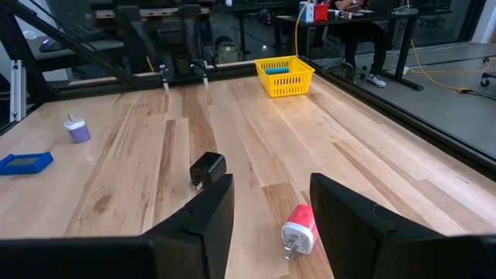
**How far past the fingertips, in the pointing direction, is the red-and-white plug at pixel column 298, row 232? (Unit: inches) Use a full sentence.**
Depth-wise, along the approach, the red-and-white plug at pixel column 298, row 232 lies in front of the fingers by 3.2 inches.

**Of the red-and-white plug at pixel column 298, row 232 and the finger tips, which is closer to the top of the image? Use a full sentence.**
The finger tips are closer to the top edge than the red-and-white plug at pixel column 298, row 232.

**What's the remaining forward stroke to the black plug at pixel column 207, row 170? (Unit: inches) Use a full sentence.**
Along the gripper's pointing direction, the black plug at pixel column 207, row 170 lies ahead of the fingertips by 7.1 inches.

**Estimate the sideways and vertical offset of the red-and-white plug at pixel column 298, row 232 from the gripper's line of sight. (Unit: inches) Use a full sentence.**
The sideways and vertical offset from the gripper's axis to the red-and-white plug at pixel column 298, row 232 is 1.2 inches right and 3.8 inches down.

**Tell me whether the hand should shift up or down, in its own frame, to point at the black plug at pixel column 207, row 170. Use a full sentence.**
To aim directly at the black plug at pixel column 207, row 170, the end effector must shift, in its own frame, down.

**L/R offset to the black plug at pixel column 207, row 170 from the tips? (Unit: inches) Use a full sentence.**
Laterally, the black plug at pixel column 207, row 170 lies away from the gripper tips by 2.6 inches left.

